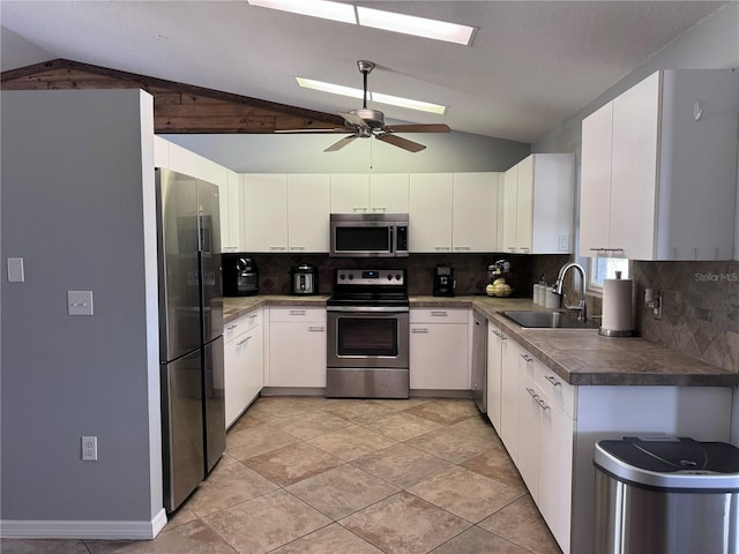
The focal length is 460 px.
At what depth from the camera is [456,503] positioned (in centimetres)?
248

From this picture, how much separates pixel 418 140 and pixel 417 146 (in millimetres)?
1312

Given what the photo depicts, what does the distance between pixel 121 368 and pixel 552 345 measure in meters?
2.06

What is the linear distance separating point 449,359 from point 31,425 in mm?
3034

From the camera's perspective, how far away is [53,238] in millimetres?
2139

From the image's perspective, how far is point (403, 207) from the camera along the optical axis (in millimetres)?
4422

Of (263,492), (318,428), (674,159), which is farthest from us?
(318,428)

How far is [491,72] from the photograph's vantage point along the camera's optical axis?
9.35 ft

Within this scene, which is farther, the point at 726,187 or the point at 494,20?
the point at 494,20

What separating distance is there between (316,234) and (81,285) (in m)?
2.51

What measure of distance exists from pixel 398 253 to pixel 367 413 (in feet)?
4.92

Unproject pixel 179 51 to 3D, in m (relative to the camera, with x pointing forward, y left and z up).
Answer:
(3.61, 1.49, 1.77)

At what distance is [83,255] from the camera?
2141 mm

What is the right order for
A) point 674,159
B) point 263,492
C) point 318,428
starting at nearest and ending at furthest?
point 674,159
point 263,492
point 318,428

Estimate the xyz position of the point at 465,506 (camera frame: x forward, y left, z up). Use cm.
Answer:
(245, -52, -122)

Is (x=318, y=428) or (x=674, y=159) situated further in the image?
(x=318, y=428)

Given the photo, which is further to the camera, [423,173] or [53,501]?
[423,173]

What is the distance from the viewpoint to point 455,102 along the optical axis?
141 inches

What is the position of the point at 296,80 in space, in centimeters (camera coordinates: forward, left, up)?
(377, 60, 161)

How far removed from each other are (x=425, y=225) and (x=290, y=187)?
1.36 metres

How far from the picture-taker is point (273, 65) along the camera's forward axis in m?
3.48

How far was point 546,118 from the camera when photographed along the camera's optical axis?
3.65m

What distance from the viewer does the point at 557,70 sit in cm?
269
